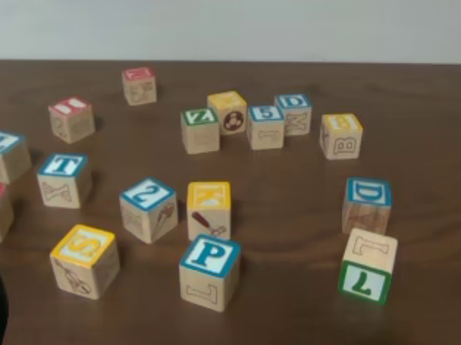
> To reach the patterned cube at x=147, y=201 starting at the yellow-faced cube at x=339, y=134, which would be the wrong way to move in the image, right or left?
right
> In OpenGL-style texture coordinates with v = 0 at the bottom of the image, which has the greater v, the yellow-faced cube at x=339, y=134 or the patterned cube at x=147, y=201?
the yellow-faced cube
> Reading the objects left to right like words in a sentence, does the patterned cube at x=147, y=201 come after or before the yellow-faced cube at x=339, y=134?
before
